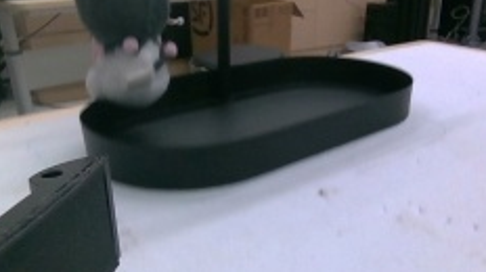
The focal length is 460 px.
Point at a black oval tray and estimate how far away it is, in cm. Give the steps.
Location: (235, 122)
Edge pixels: (88, 150), (409, 93)
Apparent size = √((409 − 88)² + (150 − 93)²) = 326 px
True size ≈ 25.2 cm
Distance from the camera = focal length × true size ÷ apparent size = 460 × 25.2 ÷ 326 = 35.6 cm
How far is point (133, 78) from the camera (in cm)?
31.3
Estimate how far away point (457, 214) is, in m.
0.257
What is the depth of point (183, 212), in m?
0.256
